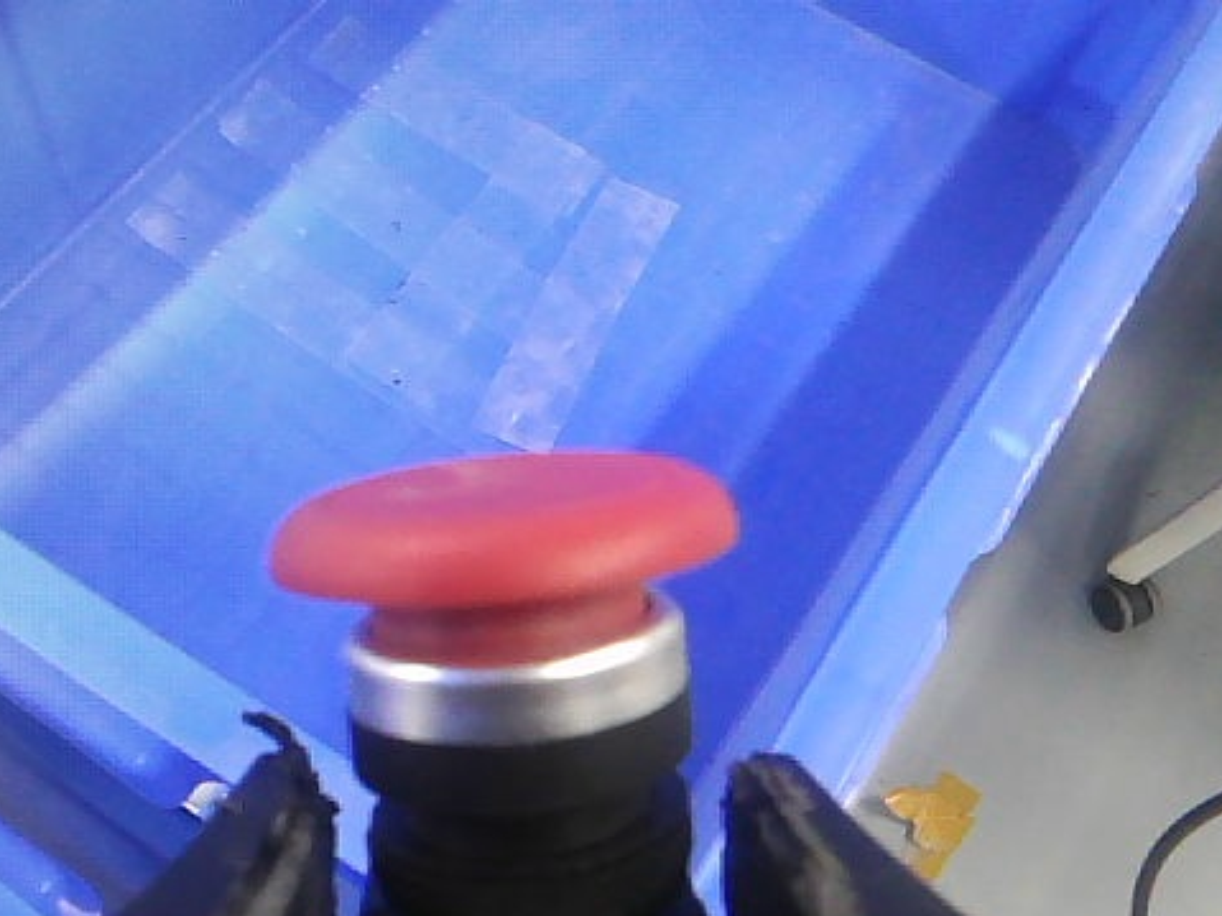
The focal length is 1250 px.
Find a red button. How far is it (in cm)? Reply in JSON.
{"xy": [503, 560], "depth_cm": 8.4}
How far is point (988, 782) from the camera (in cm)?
122.9
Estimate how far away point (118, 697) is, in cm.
22.7
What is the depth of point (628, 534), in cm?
8.7
